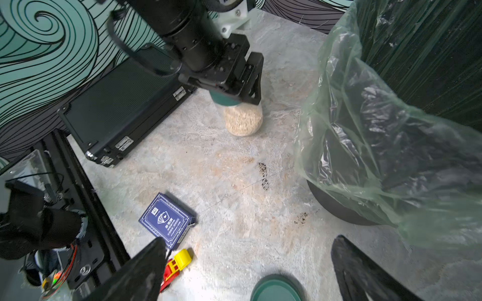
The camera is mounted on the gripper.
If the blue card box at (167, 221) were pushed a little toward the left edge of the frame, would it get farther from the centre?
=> Yes.
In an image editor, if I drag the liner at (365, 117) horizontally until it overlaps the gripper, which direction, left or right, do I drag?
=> Left.
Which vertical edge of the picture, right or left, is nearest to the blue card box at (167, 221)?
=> Left.
